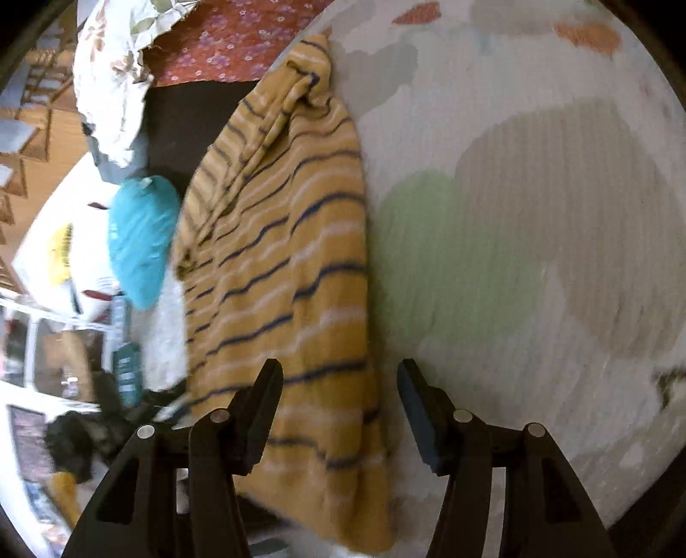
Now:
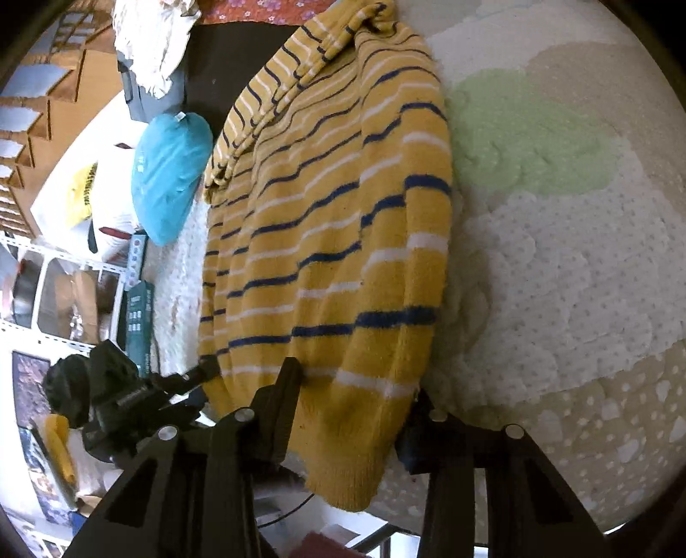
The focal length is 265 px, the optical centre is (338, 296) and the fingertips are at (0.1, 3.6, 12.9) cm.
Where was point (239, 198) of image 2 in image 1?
[206, 292]
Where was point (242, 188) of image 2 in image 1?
[207, 281]
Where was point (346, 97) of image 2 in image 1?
[283, 200]
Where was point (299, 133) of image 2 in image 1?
[247, 237]
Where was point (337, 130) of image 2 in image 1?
[278, 244]
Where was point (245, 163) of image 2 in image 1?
[207, 252]
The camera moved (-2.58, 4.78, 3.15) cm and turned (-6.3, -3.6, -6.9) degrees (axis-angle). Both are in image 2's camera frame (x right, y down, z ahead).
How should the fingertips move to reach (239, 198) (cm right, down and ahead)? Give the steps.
In image 1: (206, 292)
Lens distortion: too large to triangulate
Depth by eye: about 26.2 cm
Right of the camera: about -11.0 cm
Down from the camera: about -10.7 cm
From the fingertips = (right, down, depth) - fingertips = (-11.0, -10.7, 26.2) - (0.1, 3.6, 12.9) = (-11.1, -14.3, 13.3) cm
If I closed now, would that point be between the fingertips? no
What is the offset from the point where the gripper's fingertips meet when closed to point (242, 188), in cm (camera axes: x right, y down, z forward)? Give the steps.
In image 1: (207, 281)
Lens distortion: too large to triangulate
Depth by eye: about 26.2 cm
Right of the camera: about -10.7 cm
Down from the camera: about -11.9 cm
From the fingertips = (right, down, depth) - fingertips = (-10.7, -11.9, 26.2) - (0.1, 3.6, 12.9) = (-10.8, -15.5, 13.3) cm
If I closed now, would that point be between the fingertips? no
